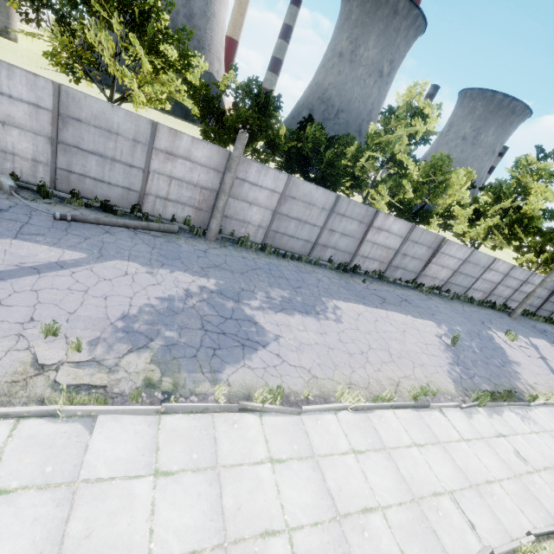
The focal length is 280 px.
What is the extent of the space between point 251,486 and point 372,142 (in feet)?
57.0

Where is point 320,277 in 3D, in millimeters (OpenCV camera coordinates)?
(2192, 22, 13891)

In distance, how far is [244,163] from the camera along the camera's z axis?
12094 mm

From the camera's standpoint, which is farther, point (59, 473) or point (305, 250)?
point (305, 250)

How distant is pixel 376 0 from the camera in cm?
6694

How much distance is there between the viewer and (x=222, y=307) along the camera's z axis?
857 centimetres

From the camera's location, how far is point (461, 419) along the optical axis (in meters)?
8.41

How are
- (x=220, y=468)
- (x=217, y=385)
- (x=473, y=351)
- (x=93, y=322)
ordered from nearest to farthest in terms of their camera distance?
(x=220, y=468)
(x=217, y=385)
(x=93, y=322)
(x=473, y=351)

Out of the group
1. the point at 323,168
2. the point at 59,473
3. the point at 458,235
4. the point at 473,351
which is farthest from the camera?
the point at 458,235

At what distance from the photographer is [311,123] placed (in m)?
15.1

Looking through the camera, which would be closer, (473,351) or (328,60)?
(473,351)

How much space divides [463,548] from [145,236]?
470 inches

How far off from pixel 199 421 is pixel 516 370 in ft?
51.5

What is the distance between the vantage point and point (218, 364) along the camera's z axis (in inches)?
259

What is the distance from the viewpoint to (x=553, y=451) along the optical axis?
893 cm

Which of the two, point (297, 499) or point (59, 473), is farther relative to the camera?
point (297, 499)

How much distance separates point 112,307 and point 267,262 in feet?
23.5

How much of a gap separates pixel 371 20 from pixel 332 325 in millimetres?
90413

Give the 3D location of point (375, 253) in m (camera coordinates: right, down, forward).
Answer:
(6.04, -1.46, 17.03)

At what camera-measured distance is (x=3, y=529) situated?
10.6ft

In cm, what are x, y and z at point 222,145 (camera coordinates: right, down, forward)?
(-300, -716, 1513)

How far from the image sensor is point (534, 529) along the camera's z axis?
5953 millimetres

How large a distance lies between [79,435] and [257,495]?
118 inches
